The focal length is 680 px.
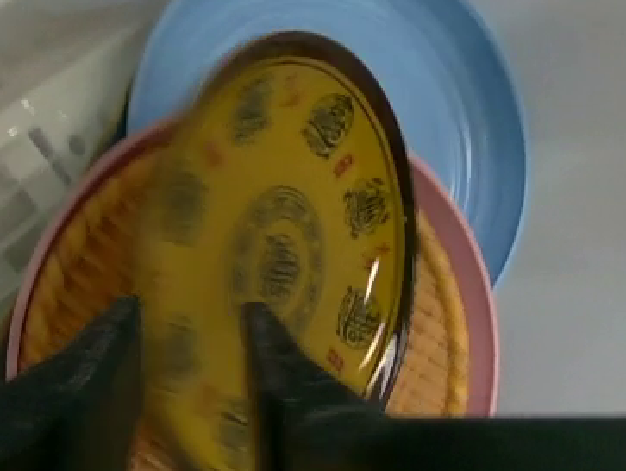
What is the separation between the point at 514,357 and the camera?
338 millimetres

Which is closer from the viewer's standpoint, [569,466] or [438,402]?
[569,466]

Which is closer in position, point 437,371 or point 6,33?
point 6,33

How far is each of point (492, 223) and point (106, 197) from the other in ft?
0.655

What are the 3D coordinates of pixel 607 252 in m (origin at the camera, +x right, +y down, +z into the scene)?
(0.142, 0.009, 0.352)

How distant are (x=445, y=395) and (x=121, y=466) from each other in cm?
18.9

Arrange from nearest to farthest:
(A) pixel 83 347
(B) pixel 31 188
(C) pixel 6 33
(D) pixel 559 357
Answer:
(A) pixel 83 347
(C) pixel 6 33
(B) pixel 31 188
(D) pixel 559 357

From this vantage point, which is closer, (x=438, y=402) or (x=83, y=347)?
(x=83, y=347)

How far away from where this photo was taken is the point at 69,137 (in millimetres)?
264

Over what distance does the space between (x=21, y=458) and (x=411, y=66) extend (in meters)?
0.295

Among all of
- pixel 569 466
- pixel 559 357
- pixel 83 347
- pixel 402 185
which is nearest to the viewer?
pixel 569 466

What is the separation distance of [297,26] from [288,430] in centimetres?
25.2

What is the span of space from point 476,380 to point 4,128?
21.5 centimetres

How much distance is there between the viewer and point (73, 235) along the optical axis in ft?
0.692

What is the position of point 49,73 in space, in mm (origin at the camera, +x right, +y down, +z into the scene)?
(-106, -65, 261)

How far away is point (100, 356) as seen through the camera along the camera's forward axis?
0.103 m

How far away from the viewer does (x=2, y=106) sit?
0.249 m

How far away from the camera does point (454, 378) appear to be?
0.924 ft

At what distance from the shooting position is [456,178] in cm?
34.3

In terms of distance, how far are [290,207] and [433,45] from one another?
0.168 m

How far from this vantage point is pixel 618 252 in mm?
351

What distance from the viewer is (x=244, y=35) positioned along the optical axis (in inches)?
11.36

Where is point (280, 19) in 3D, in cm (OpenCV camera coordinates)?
(-1.5, -9.5, 29.9)
